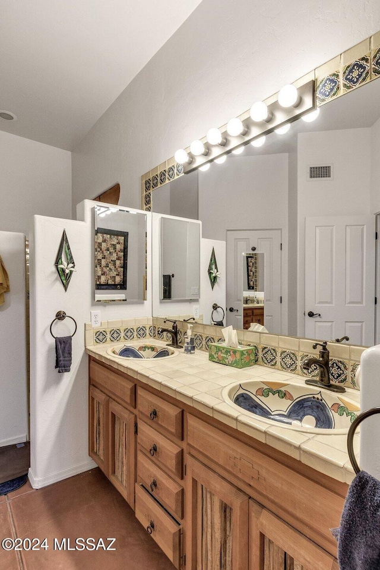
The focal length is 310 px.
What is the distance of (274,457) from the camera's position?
34.8 inches

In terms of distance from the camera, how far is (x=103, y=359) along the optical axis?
1851 mm

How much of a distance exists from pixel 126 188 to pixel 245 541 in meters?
2.57

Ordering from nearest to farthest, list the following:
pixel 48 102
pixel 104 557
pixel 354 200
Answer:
pixel 354 200, pixel 104 557, pixel 48 102

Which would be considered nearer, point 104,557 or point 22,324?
point 104,557

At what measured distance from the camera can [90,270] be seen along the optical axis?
85.7 inches

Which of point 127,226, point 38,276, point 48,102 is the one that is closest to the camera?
point 38,276

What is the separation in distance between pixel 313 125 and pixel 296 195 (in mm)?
299

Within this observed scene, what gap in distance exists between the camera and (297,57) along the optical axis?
4.57ft

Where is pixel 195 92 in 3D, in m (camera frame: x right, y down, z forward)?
(0.03, -1.24, 2.01)

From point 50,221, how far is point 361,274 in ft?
5.83

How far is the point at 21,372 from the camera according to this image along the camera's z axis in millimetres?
2586

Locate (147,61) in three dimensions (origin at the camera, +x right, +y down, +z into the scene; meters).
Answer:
(-0.33, -1.76, 2.45)

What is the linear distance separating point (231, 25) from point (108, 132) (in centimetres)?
167

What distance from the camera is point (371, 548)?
0.51m

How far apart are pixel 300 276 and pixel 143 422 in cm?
101

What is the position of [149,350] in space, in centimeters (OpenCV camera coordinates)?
(-28, 45, 215)

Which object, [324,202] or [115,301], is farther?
[115,301]

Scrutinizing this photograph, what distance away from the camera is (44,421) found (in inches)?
79.4

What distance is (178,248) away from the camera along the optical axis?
225 cm

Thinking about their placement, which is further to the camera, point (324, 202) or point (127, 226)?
point (127, 226)

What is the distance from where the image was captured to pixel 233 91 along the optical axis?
1737 mm

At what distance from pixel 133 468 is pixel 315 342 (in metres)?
1.10
